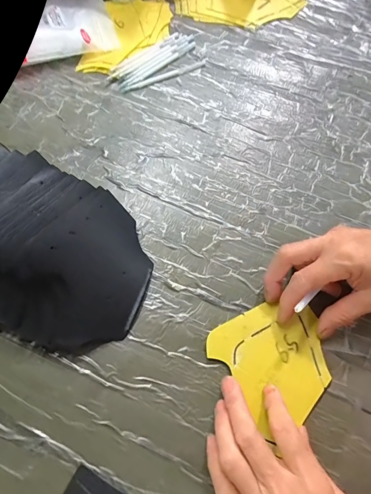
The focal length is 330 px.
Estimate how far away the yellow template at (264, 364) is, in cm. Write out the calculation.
Endpoints: (229, 320), (303, 424)
Actual size ≈ 11.4 cm
Size in pixels = √((303 − 229)² + (424 − 320)²) = 128 px
Depth = focal length × actual size / size in pixels = 330 × 11.4 / 128 = 29.4 cm
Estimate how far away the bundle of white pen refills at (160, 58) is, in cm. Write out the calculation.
Endpoints: (107, 80), (195, 45)
Actual size ≈ 11.9 cm
Size in pixels = √((195 − 107)² + (80 − 45)²) = 95 px
Depth = focal length × actual size / size in pixels = 330 × 11.9 / 95 = 41.3 cm
